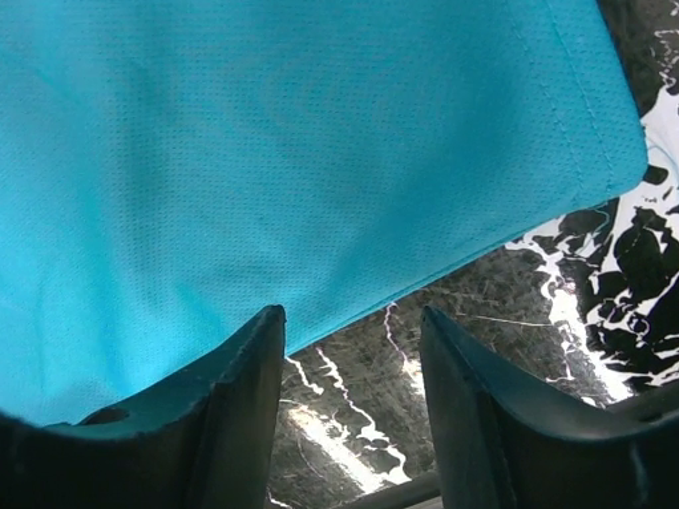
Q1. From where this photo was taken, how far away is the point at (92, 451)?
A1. 4.5 cm.

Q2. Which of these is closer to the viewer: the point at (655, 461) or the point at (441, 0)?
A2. The point at (655, 461).

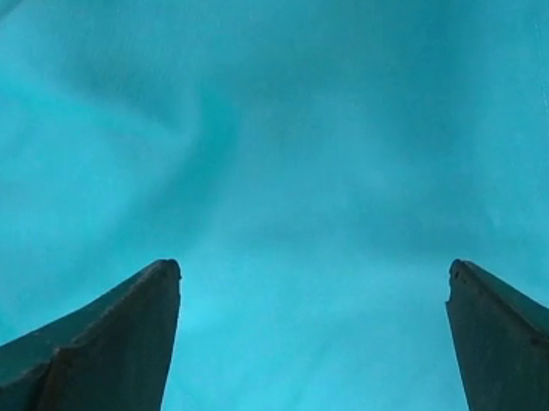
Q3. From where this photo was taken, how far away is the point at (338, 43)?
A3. 20.3 cm.

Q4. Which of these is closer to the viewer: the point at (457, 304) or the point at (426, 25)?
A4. The point at (457, 304).

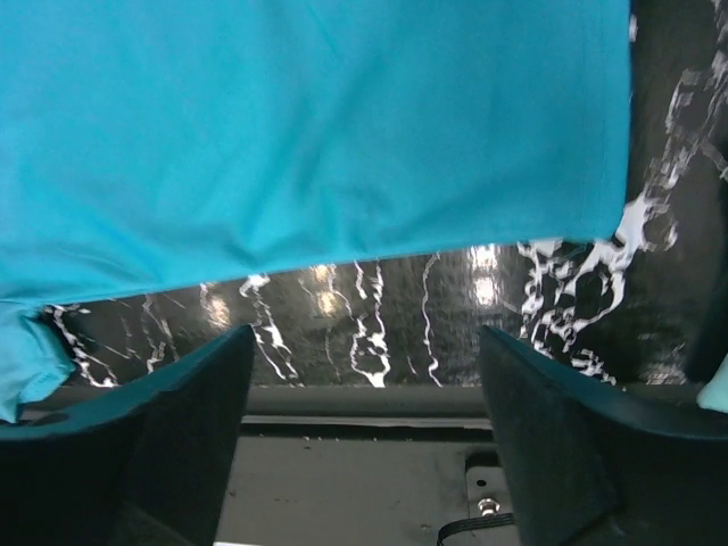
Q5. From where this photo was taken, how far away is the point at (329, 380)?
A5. 28.7 cm.

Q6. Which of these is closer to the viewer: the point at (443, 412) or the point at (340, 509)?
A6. The point at (443, 412).

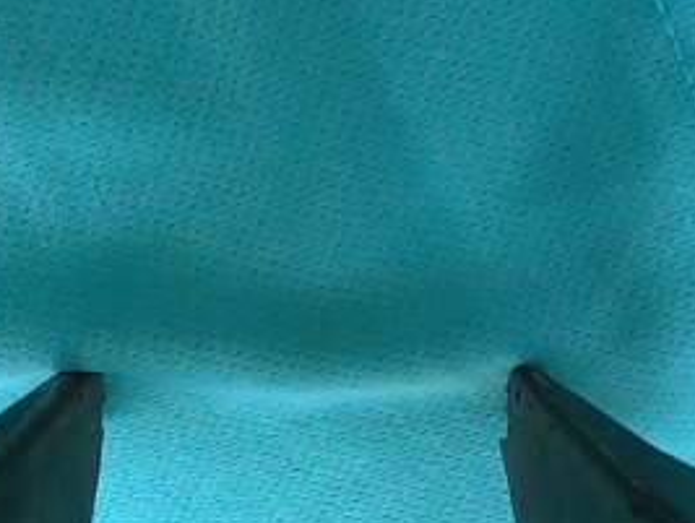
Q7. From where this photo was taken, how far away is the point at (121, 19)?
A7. 12.4 cm.

